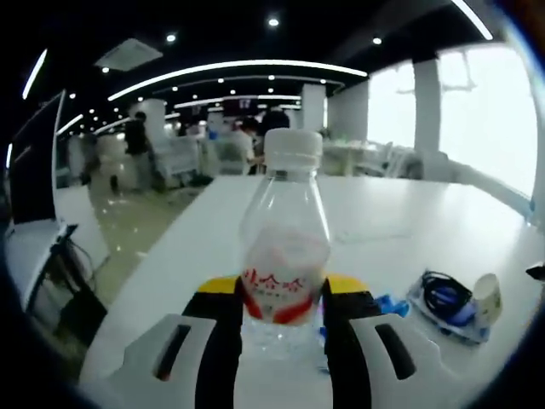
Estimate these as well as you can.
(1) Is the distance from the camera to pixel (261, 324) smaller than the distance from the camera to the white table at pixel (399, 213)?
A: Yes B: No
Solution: A: Yes
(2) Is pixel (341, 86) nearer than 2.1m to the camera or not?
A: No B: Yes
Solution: A: No
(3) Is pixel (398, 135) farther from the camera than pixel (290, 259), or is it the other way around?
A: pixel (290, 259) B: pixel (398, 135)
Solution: B: pixel (398, 135)
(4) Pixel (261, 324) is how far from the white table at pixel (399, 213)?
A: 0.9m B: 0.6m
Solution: B: 0.6m
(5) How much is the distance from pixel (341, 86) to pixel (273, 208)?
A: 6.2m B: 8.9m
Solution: A: 6.2m
